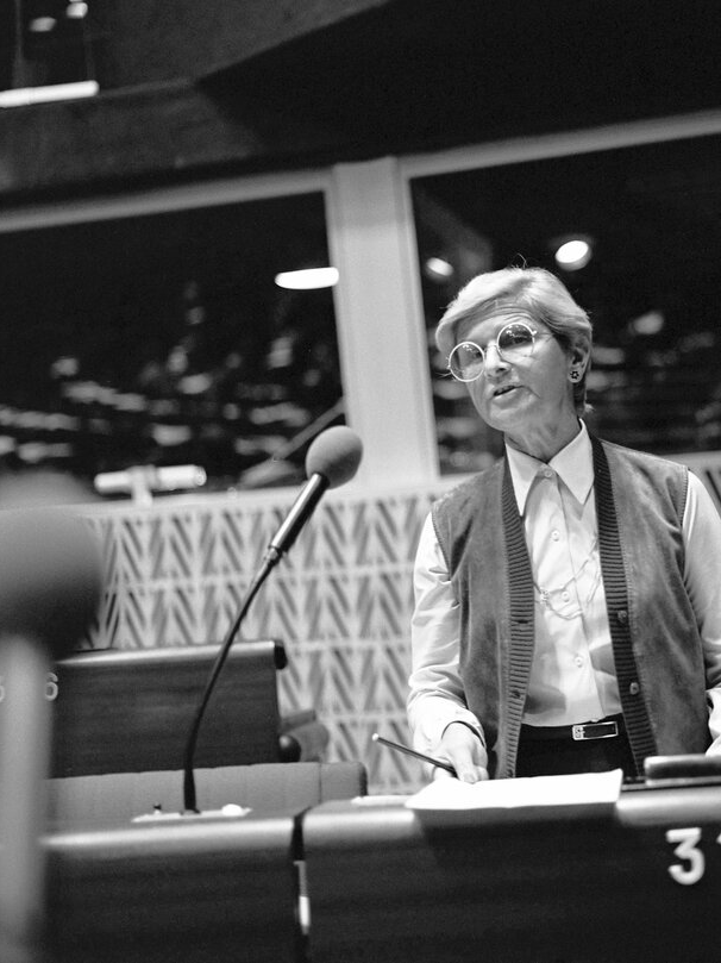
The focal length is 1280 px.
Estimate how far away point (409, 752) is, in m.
1.66
